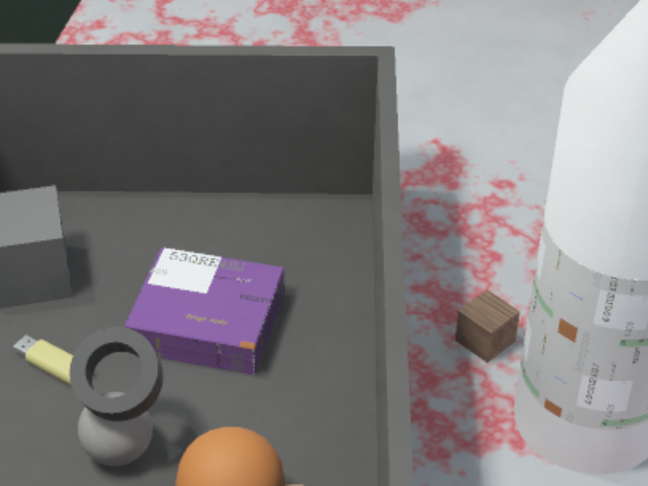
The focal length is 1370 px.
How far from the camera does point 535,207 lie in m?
0.968

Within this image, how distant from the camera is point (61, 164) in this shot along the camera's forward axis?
3.144 ft

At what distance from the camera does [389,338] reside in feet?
2.316

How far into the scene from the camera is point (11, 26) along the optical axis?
2657mm

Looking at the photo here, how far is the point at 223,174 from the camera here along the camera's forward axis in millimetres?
963

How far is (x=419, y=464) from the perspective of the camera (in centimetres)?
79.7

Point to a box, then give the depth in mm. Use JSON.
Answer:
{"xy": [209, 309], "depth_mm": 851}

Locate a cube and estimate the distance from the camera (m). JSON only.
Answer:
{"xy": [486, 325], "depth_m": 0.843}

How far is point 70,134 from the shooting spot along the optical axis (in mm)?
940

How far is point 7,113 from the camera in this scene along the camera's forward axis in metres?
0.929

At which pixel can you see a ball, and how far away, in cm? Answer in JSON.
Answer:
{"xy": [113, 437], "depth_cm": 76.2}
